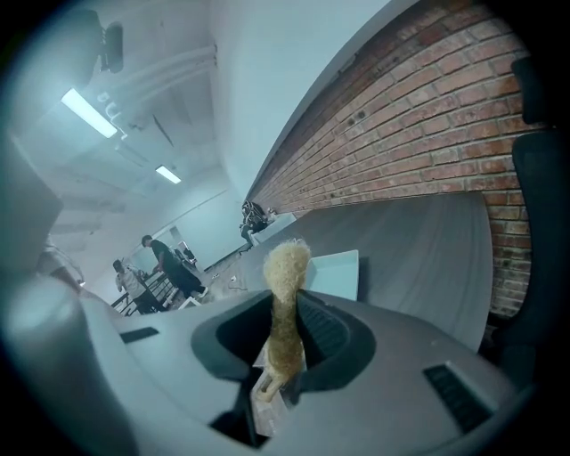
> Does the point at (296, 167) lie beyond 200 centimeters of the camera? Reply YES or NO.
NO
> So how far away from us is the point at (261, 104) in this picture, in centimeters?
81.8 centimeters
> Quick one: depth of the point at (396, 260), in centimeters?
27.9 centimeters
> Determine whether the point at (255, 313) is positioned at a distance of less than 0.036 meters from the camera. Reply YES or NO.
NO
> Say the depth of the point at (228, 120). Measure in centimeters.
156.3 centimeters
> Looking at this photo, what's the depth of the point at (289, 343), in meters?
0.094 meters
